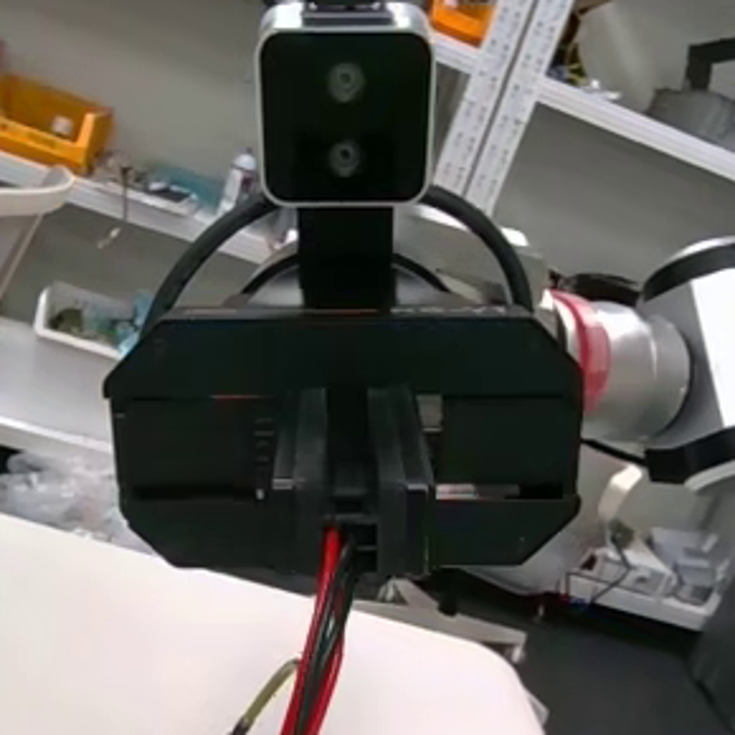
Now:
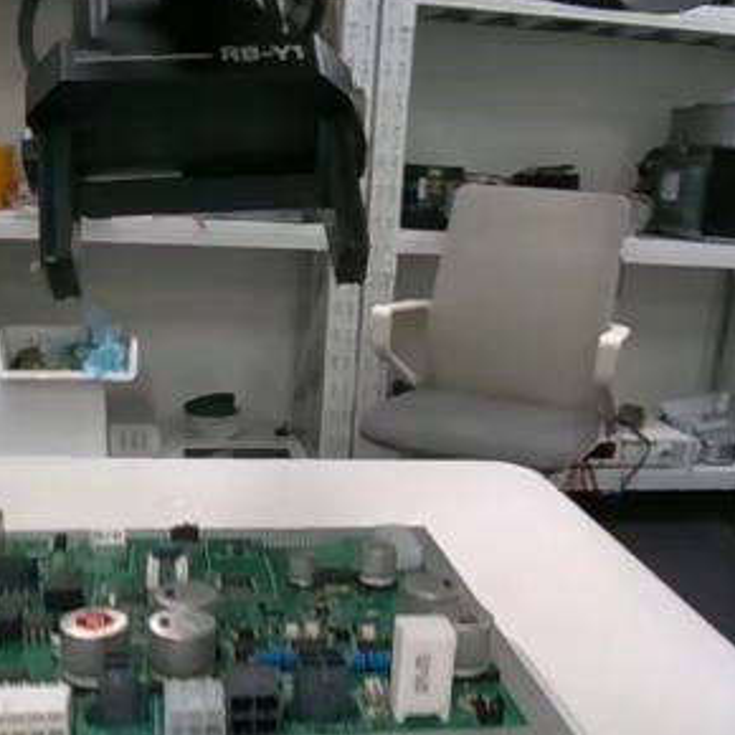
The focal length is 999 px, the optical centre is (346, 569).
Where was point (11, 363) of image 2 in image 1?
[51, 321]
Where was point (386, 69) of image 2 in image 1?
[490, 152]
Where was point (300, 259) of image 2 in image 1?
hidden
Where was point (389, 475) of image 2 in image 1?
[380, 638]
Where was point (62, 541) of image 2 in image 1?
out of view
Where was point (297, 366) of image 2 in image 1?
hidden
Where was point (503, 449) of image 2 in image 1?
hidden
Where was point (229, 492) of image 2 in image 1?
[233, 629]
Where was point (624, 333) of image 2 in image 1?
[636, 475]
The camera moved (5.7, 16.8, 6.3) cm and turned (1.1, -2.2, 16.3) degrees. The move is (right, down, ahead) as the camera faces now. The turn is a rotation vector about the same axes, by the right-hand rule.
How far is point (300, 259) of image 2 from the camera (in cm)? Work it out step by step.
In image 1: hidden, so can't triangulate
Estimated depth: about 291.3 cm
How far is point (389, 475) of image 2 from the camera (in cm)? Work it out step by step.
In image 1: (380, 638)
Lens distortion: small
With the camera's turn undone = (380, 638) rotated by (-1.1, 2.2, -16.3) degrees = (439, 639)
Parallax in y = 639 - 475 = 164 px
Pixels from centre = 639 - 569 = 70 px
Depth = (focal length * move down - pixels from centre * move ahead) / parallax = (999 * 16.8 - 70 * 6.3) / 164 = (16783.2 - 441) / 164 = 16342.2 / 164 = 99.6 cm
